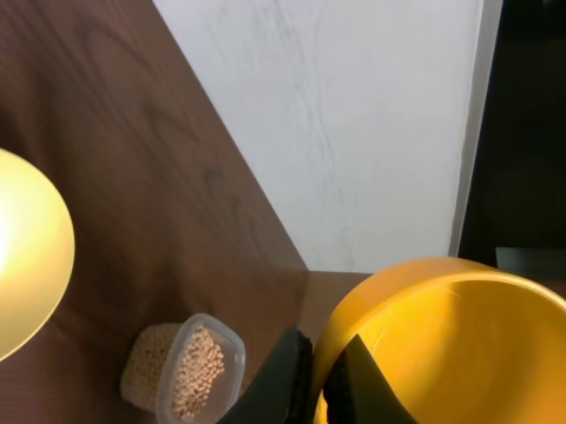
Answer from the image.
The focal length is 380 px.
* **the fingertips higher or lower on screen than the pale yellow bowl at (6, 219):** Lower
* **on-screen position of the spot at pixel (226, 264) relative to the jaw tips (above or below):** Above
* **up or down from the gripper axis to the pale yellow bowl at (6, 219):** Down
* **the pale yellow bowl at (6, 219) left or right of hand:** Left
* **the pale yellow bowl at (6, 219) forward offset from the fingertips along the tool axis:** 13.6 cm
